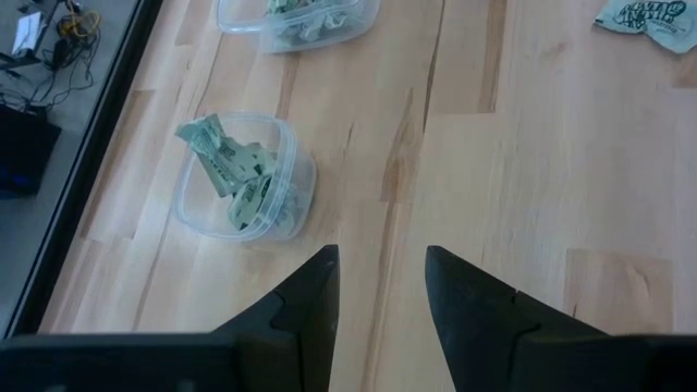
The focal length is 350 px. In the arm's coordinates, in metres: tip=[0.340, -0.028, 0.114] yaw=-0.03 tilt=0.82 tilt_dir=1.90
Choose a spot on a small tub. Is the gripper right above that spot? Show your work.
Small tub: at (199, 206)
Where the gripper would land: (437, 301)
Error right in the image ≈ -0.196 m
Error up in the image ≈ 0.089 m
Image right, in the arm's axes = (cos(yaw), sin(yaw)) = (cos(-0.03), sin(-0.03)) = (1.000, -0.030)
Image up, in the arm's axes = (-sin(yaw), cos(yaw)) = (0.030, 1.000)
Move = error right × image right + error up × image up = -0.196 × (1.000, -0.030) + 0.089 × (0.030, 1.000) = (-0.193, 0.095) m
New position = tip + move = (0.340, -0.028) + (-0.193, 0.095) = (0.147, 0.067) m
Length of the move = √((-0.193)² + 0.095²) = 0.215 m
Lined up (within 0.02 m)? 0.215 ≥ 0.02, so no
